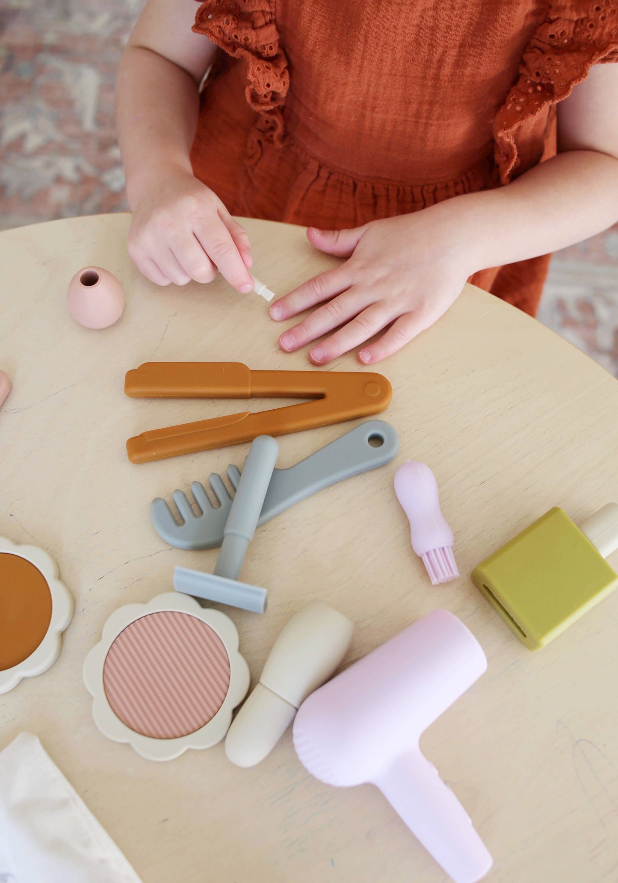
the pink nail polish bottle camera range (meters): 0.491
the pink nail polish bottle physical width (meters): 0.033
the gray hair tool with hole located at (281, 485) tip-to-tip length (meters): 0.145
the pink ribbed compact pad - width (meters): 0.065
longest extent of the pink silicone brush (meters): 0.069
the silicone toy located at (246, 383) estimated length (meters): 0.155
